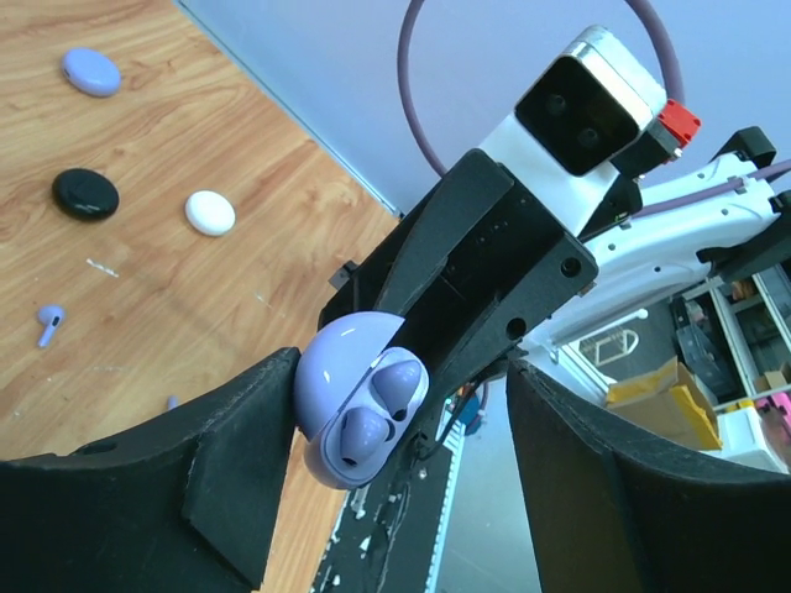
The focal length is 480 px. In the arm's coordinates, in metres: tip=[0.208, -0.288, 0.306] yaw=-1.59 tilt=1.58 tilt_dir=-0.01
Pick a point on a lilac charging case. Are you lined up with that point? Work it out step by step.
Lilac charging case: at (347, 371)
Where the gripper would land, going straight down: (399, 361)
Error right in the image ≈ -0.020 m
Error up in the image ≈ -0.012 m
Image right, in the arm's axes = (cos(yaw), sin(yaw)) = (cos(-1.59), sin(-1.59)) = (-0.019, -1.000)
Image up, in the arm's axes = (-sin(yaw), cos(yaw)) = (1.000, -0.019)
Move = error right × image right + error up × image up = -0.020 × (-0.019, -1.000) + (-0.012) × (1.000, -0.019) = (-0.012, 0.020) m
Target = tip + move = (0.208, -0.288) + (-0.012, 0.020) = (0.196, -0.268) m
Length of the move = √((-0.012)² + 0.020²) = 0.023 m
Lined up (within 0.02 m)? 0.023 ≥ 0.02, so no
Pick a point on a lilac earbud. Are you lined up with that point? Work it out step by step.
Lilac earbud: at (51, 314)
Where the gripper would land, going straight down: (399, 361)
Error right in the image ≈ -0.109 m
Error up in the image ≈ 0.131 m
Image right, in the arm's axes = (cos(yaw), sin(yaw)) = (cos(-1.59), sin(-1.59)) = (-0.019, -1.000)
Image up, in the arm's axes = (-sin(yaw), cos(yaw)) = (1.000, -0.019)
Move = error right × image right + error up × image up = -0.109 × (-0.019, -1.000) + 0.131 × (1.000, -0.019) = (0.133, 0.107) m
Target = tip + move = (0.208, -0.288) + (0.133, 0.107) = (0.341, -0.181) m
Length of the move = √(0.133² + 0.107²) = 0.171 m
Lined up (within 0.02 m)? 0.171 ≥ 0.02, so no
